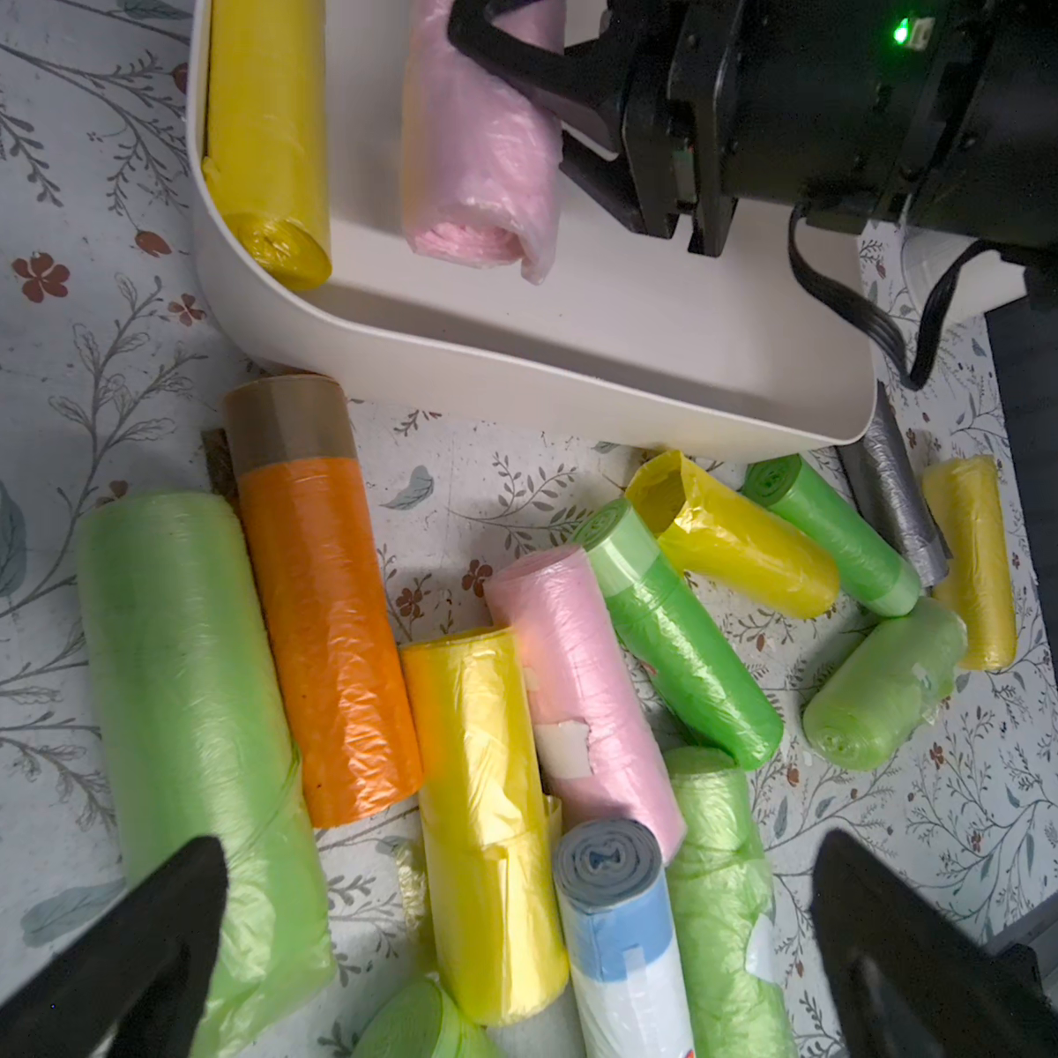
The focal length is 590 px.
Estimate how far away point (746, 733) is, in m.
0.30
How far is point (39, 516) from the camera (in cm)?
19.9
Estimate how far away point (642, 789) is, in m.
0.25
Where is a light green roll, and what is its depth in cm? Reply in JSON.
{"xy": [200, 751], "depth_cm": 17.2}
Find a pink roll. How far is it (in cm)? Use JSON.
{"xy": [482, 145], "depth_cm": 19.7}
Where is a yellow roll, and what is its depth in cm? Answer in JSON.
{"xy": [958, 487], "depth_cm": 47.9}
